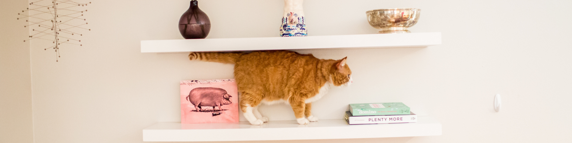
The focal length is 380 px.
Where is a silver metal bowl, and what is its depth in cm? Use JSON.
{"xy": [393, 19], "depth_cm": 140.2}
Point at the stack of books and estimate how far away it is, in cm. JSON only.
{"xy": [379, 113], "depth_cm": 144.9}
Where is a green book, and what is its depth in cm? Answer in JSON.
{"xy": [379, 109], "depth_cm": 145.0}
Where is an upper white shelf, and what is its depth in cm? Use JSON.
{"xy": [296, 43], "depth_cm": 136.5}
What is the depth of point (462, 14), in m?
1.558
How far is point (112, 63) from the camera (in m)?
1.597
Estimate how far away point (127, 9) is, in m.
1.579
